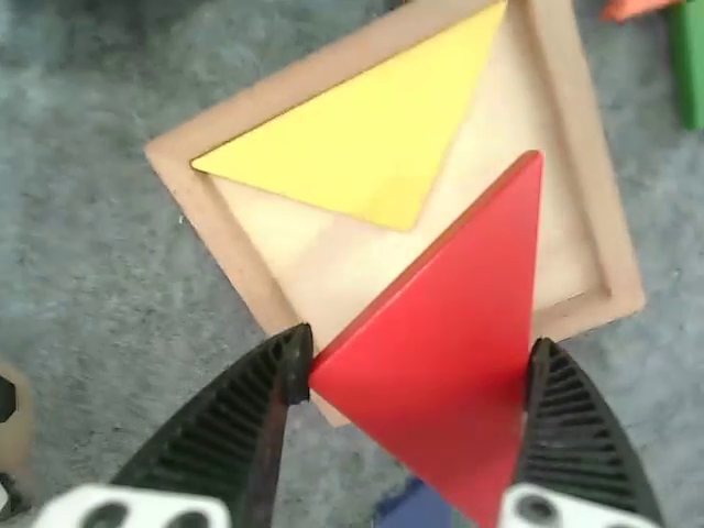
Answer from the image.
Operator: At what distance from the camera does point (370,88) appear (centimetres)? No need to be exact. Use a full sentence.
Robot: The camera sees point (370,88) at a depth of 15 centimetres.
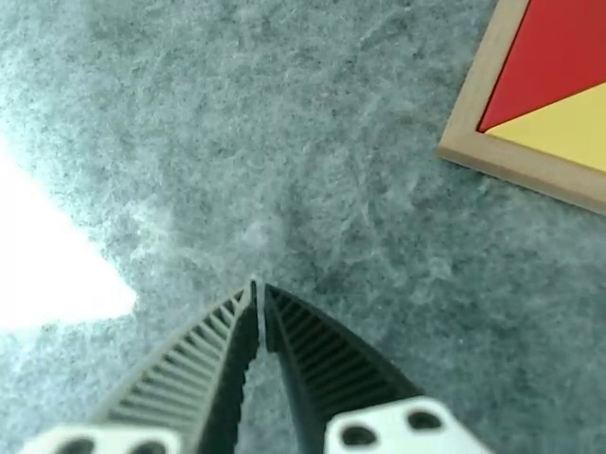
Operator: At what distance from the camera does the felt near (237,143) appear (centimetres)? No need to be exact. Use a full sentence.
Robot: The camera sees the felt near (237,143) at a depth of 16 centimetres.
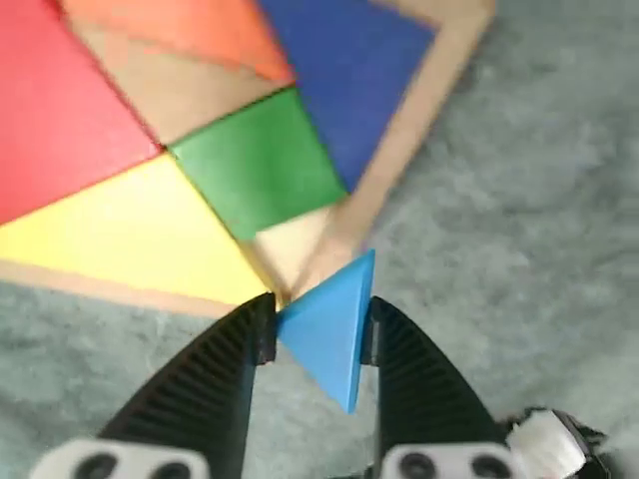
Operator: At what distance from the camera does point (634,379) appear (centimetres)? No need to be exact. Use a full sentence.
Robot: The camera sees point (634,379) at a depth of 23 centimetres.
